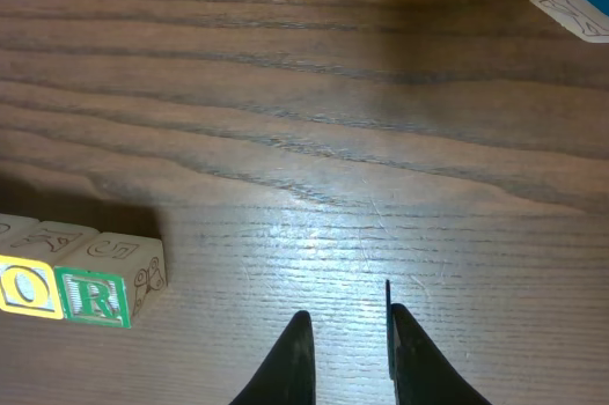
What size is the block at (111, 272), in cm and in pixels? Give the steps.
Physical size ≈ 3.9 cm
Opposite edges: (106, 324), (115, 234)
Size in pixels = √((115 − 106)² + (324 − 234)²) = 90 px
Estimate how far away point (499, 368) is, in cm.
18.6
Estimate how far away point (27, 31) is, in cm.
14.5
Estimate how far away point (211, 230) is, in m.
0.171
